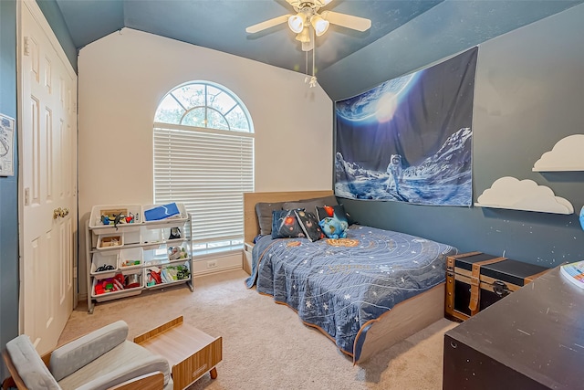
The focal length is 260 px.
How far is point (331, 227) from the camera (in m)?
3.197
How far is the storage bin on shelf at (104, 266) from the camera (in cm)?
256.4
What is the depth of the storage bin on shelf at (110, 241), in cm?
260.7
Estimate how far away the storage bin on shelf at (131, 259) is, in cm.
269.7
